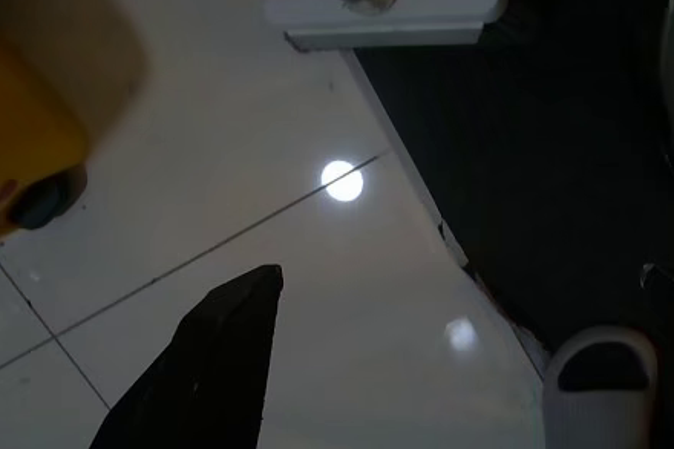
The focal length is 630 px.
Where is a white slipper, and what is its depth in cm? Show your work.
Location: (598, 428)
Opposite edges: (544, 422), (650, 422)
Apparent size = 650 - 544 = 106 px
Physical size: about 10.0 cm
Distance = focal length * physical size / apparent size = 630 * 10.0 / 106 = 59.4 cm
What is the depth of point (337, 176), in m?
0.64
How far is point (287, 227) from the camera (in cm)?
67.0
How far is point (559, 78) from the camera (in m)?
0.55
